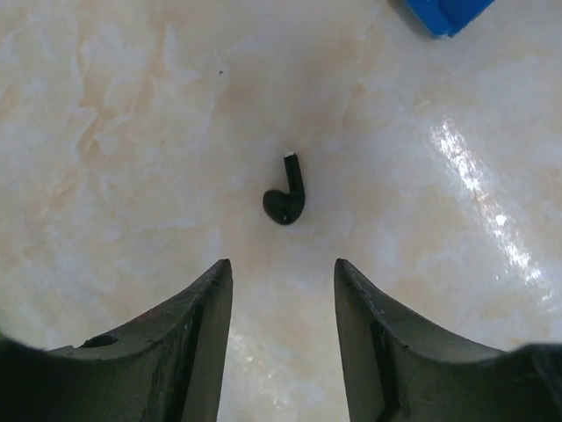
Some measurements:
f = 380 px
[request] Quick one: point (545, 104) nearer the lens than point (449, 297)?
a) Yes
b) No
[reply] a)
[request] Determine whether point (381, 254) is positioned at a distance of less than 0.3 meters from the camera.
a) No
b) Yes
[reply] b)
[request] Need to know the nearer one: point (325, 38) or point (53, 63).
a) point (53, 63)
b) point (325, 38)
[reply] b)
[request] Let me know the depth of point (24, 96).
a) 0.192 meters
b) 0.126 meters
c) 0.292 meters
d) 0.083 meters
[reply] a)
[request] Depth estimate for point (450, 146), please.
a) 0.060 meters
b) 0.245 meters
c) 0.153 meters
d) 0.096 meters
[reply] c)
